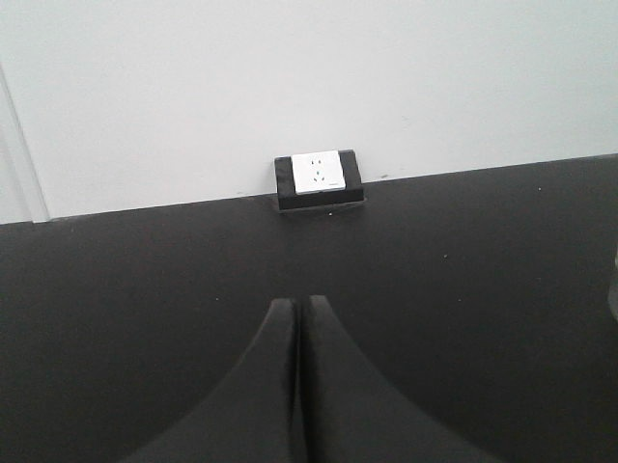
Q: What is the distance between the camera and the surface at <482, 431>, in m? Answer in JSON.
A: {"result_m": 0.364}
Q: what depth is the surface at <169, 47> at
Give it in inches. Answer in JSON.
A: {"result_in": 30.4}
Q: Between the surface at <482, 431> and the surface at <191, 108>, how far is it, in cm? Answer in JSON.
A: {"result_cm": 65.0}
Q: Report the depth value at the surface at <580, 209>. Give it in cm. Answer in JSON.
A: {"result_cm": 69.7}
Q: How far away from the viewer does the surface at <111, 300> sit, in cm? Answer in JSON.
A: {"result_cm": 58.8}
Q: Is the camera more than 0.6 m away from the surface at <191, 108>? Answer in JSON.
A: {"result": true}
